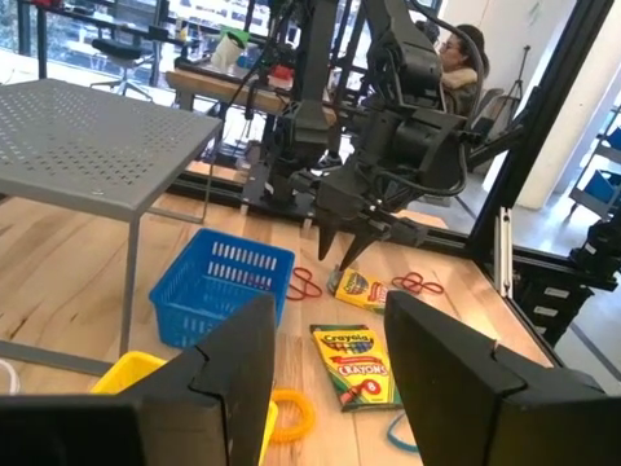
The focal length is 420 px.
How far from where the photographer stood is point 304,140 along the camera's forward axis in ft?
2.081

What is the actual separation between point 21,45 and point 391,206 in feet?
14.439

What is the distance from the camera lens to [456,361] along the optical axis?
0.070 metres

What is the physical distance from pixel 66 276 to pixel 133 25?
3.631m

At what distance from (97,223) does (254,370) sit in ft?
1.789

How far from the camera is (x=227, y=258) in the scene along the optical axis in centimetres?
48.9

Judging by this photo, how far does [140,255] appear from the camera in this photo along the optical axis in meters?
0.505

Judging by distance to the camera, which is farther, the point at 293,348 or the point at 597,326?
the point at 597,326

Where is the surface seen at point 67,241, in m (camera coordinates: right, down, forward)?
(-0.291, 0.010, 0.491)

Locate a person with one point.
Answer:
(466, 58)

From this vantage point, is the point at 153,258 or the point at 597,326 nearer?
the point at 153,258

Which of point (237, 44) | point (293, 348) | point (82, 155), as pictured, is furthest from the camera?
point (237, 44)

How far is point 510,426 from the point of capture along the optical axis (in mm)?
57

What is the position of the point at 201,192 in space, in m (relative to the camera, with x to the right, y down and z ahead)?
(-0.183, -0.068, 0.696)

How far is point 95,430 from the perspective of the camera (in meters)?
0.034

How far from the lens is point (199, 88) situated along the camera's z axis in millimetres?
1886

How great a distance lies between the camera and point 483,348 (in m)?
0.073

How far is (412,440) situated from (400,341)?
12.35 inches
